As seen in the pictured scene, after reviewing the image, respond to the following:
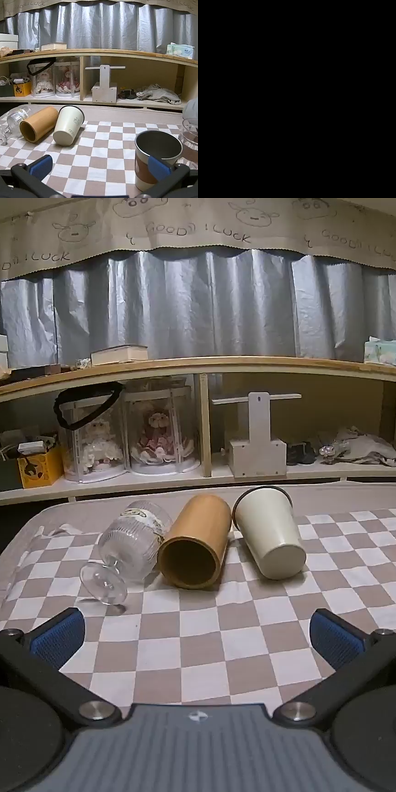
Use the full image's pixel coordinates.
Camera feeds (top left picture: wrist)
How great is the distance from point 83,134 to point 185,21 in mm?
1108

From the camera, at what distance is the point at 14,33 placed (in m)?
1.044

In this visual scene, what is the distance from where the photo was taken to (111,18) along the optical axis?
3.136 feet

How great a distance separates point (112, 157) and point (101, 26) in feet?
3.070

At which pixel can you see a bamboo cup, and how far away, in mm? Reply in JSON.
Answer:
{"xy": [38, 126], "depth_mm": 380}

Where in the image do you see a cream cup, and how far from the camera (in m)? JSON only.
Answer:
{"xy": [68, 127], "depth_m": 0.376}

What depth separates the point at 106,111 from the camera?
70.9cm

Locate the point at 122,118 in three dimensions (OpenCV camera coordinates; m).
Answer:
(0.101, 0.084, 0.637)

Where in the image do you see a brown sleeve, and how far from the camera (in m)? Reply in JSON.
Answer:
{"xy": [143, 170], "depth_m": 0.214}

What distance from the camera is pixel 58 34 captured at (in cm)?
100.9

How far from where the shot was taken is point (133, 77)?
998 millimetres

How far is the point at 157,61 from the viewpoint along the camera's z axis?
95.7 cm

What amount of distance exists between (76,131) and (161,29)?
0.976 meters

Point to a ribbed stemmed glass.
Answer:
(13,121)

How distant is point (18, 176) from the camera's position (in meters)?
0.063

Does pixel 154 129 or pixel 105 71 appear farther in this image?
pixel 105 71

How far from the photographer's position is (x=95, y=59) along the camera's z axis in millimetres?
996

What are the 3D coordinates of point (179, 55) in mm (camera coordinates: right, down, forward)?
(493, -285, 798)

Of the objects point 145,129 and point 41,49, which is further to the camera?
point 41,49

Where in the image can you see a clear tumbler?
(197, 142)

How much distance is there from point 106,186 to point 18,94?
2.942 feet

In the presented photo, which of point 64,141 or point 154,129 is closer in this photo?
point 64,141
